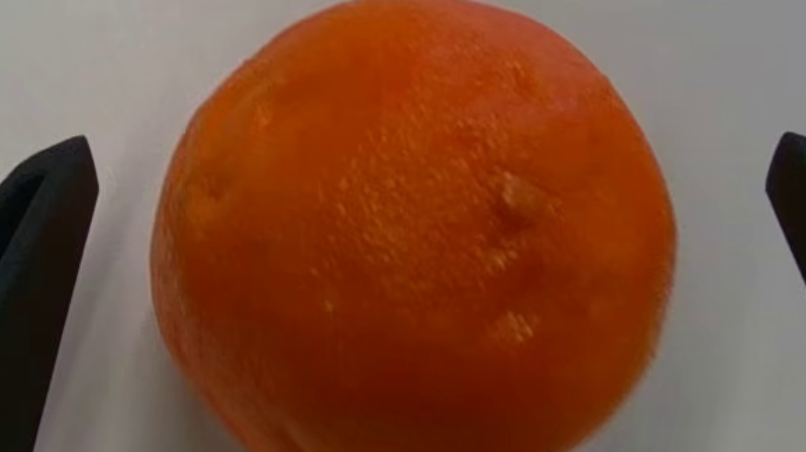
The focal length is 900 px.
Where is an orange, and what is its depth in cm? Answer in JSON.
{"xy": [415, 244], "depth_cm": 10.3}
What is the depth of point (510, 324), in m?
0.104
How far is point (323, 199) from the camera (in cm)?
10.4
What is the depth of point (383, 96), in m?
0.108
